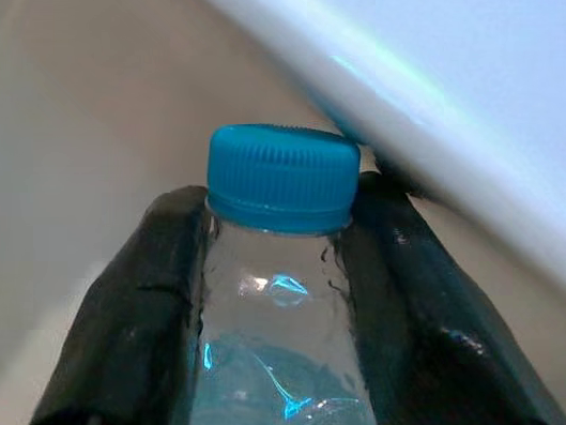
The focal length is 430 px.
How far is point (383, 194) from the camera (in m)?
0.080
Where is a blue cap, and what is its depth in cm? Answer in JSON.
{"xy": [284, 176], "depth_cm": 7.2}
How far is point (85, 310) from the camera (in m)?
0.064
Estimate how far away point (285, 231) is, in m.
0.074
